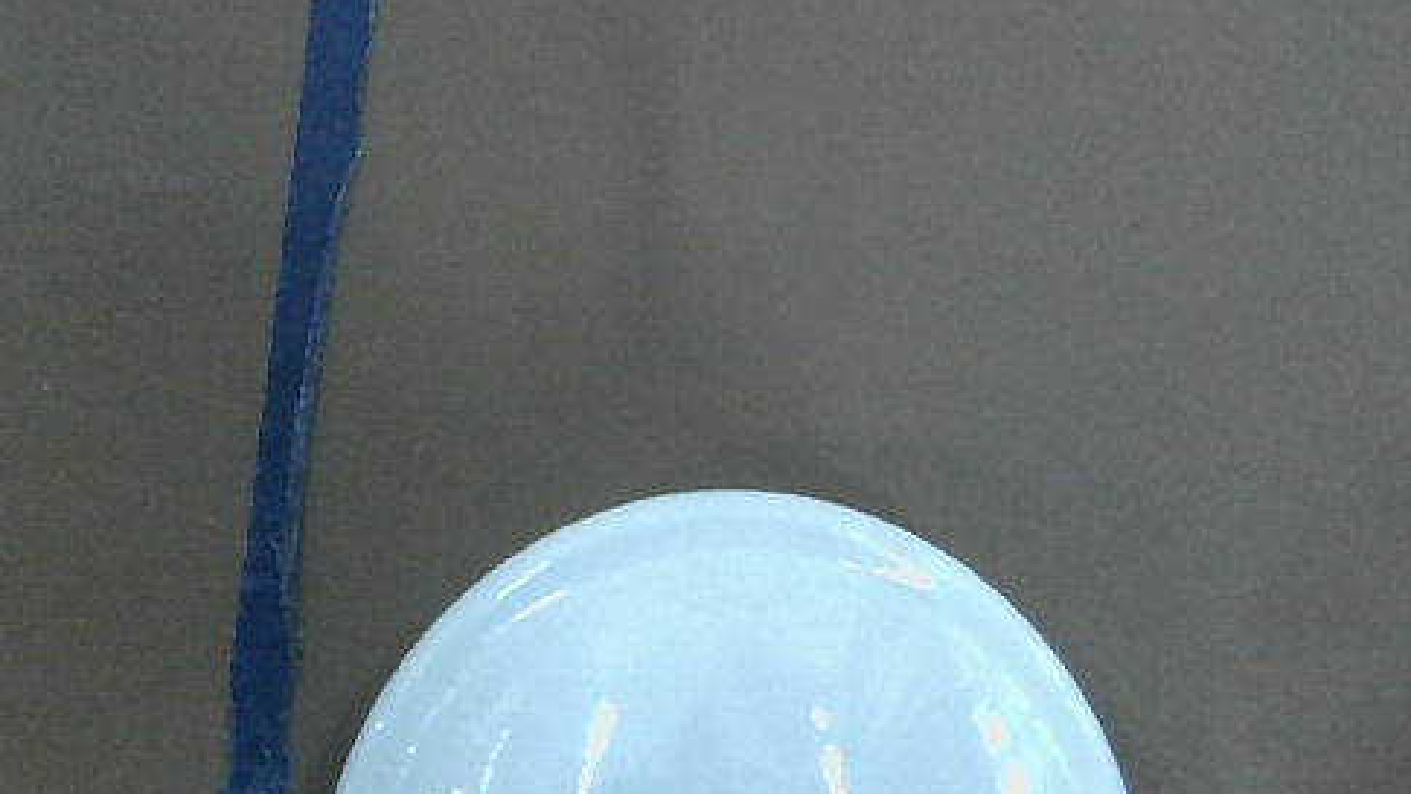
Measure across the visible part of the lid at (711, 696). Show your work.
Actual size ≈ 9.7 cm
Edge pixels: (379, 696), (1083, 696)
Size in pixels = 1083 − 379 = 704 px
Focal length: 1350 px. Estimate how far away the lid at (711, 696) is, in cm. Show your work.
Depth = focal length × actual size ÷ size in pixels = 1350 × 9.7 ÷ 704 = 18.6 cm
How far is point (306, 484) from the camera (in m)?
0.20
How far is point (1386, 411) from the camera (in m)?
0.20
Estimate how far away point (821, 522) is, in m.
0.19
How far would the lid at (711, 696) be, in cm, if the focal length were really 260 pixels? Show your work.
Depth = focal length × actual size ÷ size in pixels = 260 × 9.7 ÷ 704 = 3.6 cm
